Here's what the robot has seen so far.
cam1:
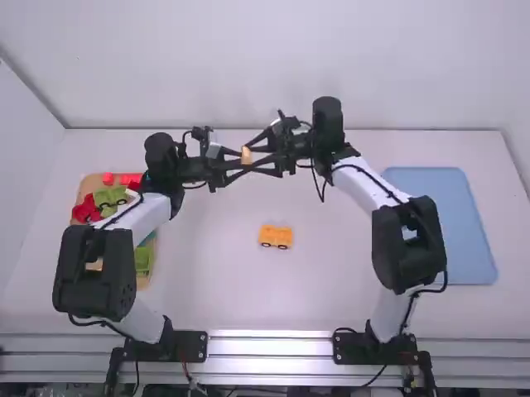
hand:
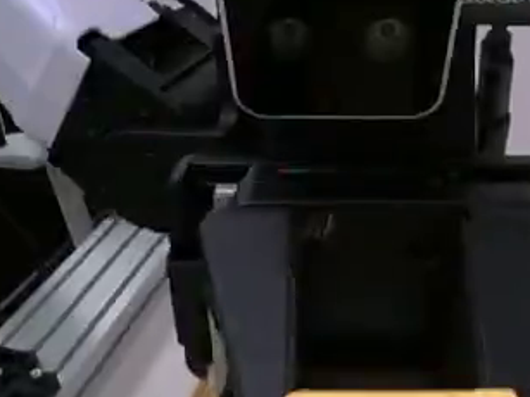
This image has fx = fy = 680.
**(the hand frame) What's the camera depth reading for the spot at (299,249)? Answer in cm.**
14.6 cm

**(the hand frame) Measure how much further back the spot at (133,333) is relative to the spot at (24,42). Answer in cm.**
43.2 cm

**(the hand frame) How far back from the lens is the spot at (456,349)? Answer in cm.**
14.0 cm

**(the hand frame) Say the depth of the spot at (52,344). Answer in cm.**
64.2 cm

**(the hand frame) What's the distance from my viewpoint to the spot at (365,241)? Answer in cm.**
15.0 cm

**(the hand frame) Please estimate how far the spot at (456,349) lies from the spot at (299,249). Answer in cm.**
3.9 cm

